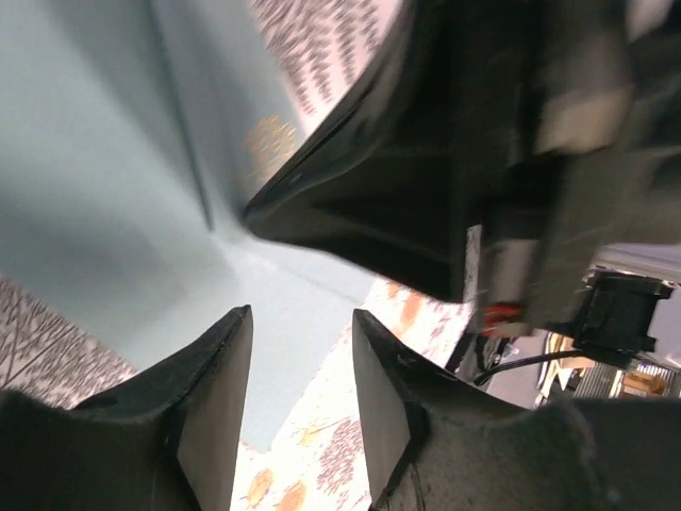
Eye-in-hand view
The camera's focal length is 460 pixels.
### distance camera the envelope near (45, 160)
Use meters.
Its depth is about 0.110 m.

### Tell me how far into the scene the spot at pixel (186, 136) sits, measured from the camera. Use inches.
The camera is 5.6 in from the spot at pixel (186, 136).

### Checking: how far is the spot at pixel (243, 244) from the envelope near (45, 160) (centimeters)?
That's roughly 7.7 cm.

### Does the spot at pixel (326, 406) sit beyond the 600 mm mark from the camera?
no

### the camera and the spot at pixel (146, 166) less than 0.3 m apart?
yes

